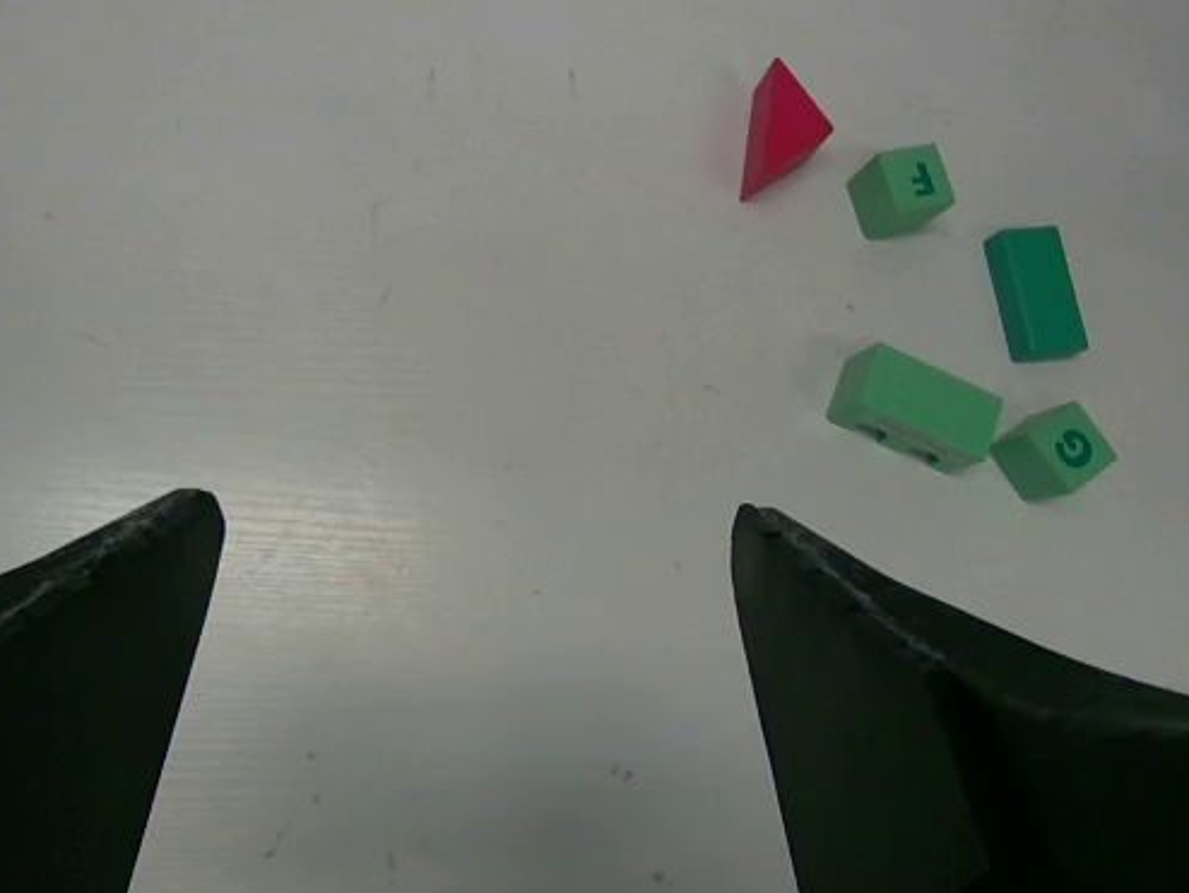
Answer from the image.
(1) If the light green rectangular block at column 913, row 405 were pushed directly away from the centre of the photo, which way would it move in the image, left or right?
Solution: Right
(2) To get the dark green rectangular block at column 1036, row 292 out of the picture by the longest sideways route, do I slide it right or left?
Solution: Left
